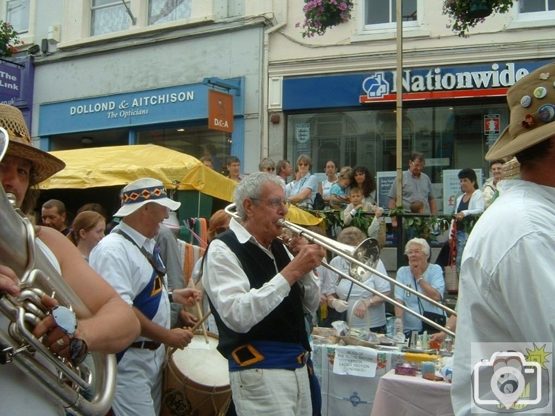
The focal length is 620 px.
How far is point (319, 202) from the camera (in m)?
9.805
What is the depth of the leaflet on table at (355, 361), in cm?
509.8
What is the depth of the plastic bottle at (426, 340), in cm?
528.5
